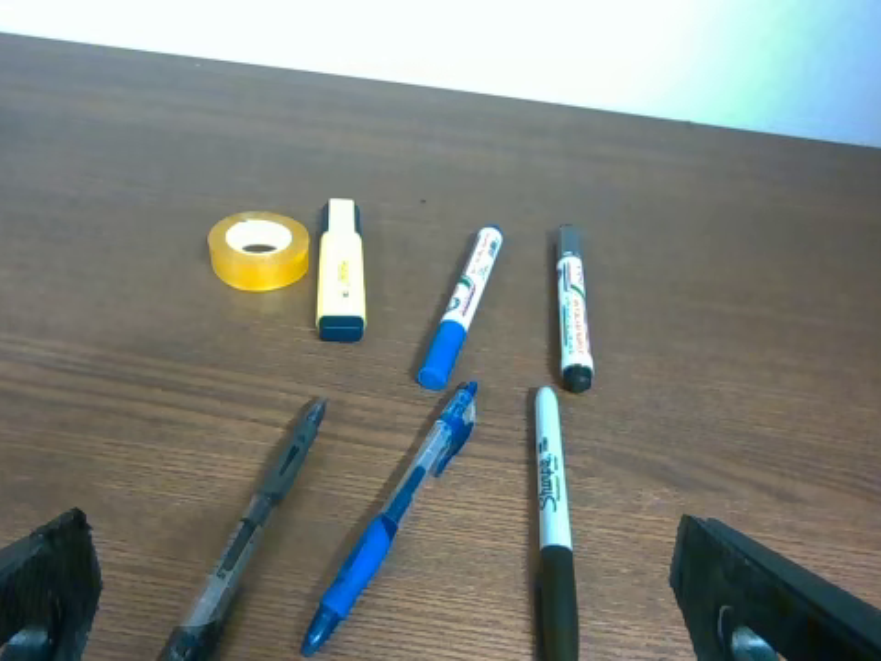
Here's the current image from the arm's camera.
Question: For the dark pen at (202,632) to stay on its side of the gripper but get farther away, must it move left or right in the camera's view?
(A) left (B) right
Answer: A

Question: To get the yellow highlighter at (342,320) sliding toward the dark pen at (202,632), which side of it do I hit, left or right, camera view?
(A) left (B) right
Answer: B

Question: If the yellow highlighter at (342,320) gets picked up only if it is not farther from the camera than the dark pen at (202,632), does the yellow highlighter at (342,320) get picked up?
(A) no (B) yes
Answer: A

